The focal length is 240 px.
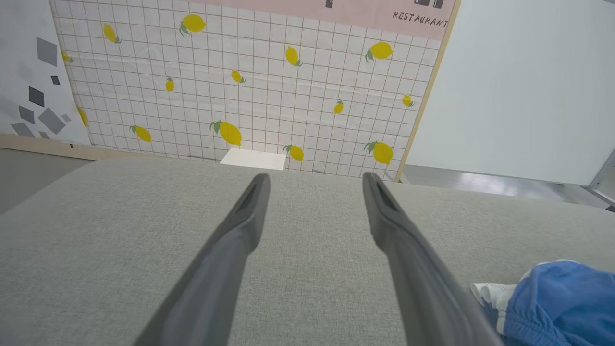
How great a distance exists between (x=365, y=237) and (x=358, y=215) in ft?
0.13

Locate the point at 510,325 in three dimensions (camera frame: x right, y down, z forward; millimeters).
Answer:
(168, 134, 180)

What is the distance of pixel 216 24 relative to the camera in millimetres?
707

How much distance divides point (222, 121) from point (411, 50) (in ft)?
2.24

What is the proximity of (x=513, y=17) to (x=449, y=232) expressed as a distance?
0.97m

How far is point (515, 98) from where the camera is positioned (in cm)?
94.6

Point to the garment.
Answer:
(562, 302)

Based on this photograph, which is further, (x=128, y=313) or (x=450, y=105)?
(x=450, y=105)

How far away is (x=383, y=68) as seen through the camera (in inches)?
30.03

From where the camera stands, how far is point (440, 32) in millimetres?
710

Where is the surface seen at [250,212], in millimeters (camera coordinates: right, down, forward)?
(-19, 17, 82)

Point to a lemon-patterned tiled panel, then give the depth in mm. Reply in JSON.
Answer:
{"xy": [249, 86], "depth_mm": 799}

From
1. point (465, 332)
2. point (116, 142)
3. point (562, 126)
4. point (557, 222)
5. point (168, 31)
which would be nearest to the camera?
point (465, 332)

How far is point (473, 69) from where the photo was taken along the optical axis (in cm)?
89.7

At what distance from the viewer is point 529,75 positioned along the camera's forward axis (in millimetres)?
901

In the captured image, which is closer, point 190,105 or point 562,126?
point 190,105

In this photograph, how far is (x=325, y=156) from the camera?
3.031 ft

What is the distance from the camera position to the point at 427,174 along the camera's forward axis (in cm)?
114.3

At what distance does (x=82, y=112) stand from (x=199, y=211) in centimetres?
93.9
